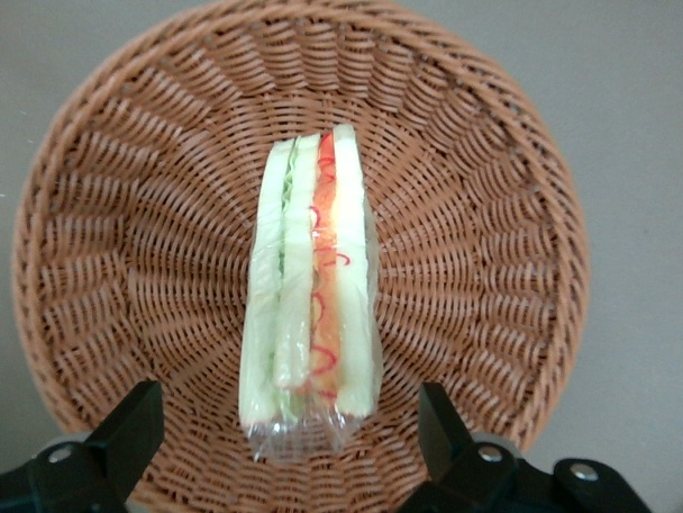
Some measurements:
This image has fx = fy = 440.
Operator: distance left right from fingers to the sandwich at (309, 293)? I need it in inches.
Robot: 0.2 in to the right
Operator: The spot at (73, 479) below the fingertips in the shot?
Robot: yes
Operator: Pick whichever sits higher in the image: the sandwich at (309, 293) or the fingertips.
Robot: the sandwich at (309, 293)
